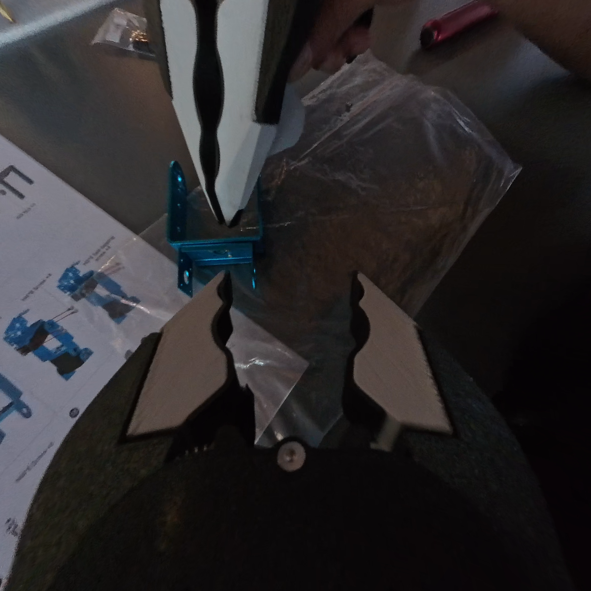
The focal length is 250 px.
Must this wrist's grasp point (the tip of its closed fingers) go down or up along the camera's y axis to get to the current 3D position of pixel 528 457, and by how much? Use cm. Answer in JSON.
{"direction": "down", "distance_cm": 10.8}

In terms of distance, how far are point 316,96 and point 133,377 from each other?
0.244m

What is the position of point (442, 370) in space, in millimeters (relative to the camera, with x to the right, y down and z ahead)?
(45, 23, 75)

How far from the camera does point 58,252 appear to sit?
0.164 meters

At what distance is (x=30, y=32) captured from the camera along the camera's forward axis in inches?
8.19

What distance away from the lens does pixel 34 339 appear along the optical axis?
150 millimetres

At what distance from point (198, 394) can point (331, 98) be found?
0.247m

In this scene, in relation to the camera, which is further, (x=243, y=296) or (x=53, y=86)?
(x=53, y=86)

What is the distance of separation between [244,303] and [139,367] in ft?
0.295

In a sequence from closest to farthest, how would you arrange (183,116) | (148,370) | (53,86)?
(148,370) → (183,116) → (53,86)

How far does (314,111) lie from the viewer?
0.205 metres

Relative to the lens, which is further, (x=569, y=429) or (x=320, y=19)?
(x=569, y=429)

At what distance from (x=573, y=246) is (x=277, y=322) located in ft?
0.753

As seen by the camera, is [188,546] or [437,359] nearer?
[188,546]

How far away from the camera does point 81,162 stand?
182 millimetres

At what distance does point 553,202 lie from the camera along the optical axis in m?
0.196

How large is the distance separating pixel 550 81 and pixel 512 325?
0.242 m

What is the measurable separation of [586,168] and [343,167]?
0.205 m

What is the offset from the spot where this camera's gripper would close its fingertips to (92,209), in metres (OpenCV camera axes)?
(-0.142, -0.046, 0.021)

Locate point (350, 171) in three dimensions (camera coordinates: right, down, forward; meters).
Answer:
(0.043, -0.096, 0.193)

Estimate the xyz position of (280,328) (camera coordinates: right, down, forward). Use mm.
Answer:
(-10, 21, 160)

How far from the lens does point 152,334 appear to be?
0.288 ft

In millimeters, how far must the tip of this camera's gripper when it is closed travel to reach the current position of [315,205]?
63

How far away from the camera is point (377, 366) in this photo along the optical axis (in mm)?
76

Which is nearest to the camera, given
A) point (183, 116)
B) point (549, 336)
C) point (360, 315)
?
point (360, 315)

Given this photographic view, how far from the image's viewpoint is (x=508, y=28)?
0.243m

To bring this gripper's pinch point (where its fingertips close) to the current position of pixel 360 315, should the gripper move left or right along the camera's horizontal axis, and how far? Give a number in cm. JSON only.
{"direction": "right", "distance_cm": 2.7}
